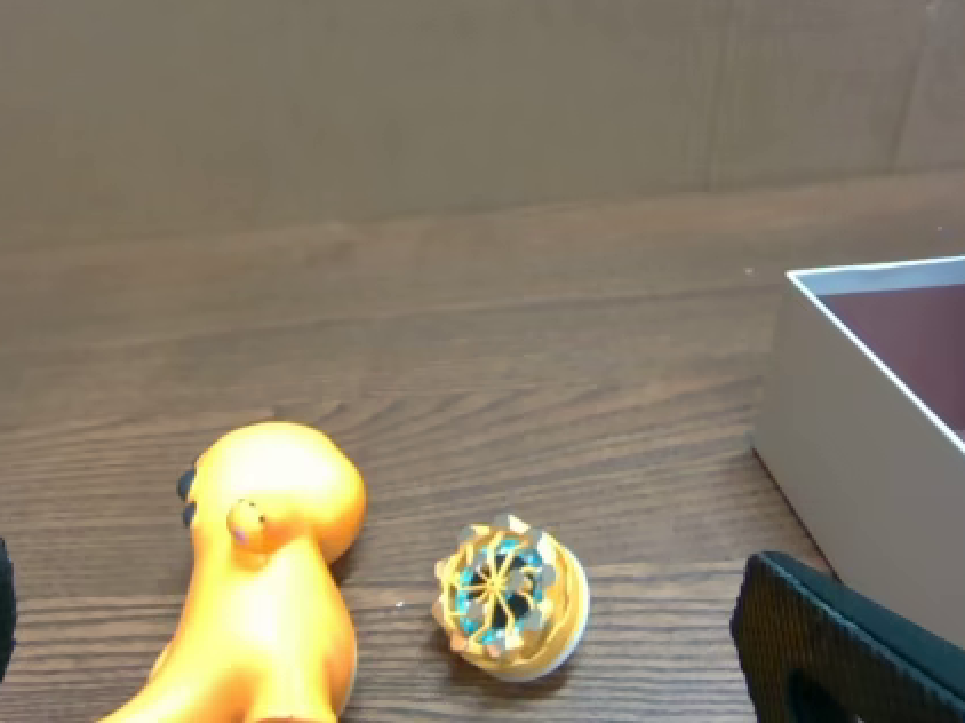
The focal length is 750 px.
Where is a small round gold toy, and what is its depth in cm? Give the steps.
Pixel: (511, 609)
Opposite edges: (449, 558), (577, 643)
Size in the image = √((577 - 449)² + (643 - 558)²) = 154 px
Actual size ≈ 5.1 cm
Distance = focal length × actual size / size in the image = 750 × 5.1 / 154 = 24.8 cm
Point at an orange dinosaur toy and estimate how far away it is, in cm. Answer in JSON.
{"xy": [257, 662], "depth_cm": 20.3}
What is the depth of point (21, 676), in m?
0.28
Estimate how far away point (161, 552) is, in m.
0.32
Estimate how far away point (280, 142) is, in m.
0.58
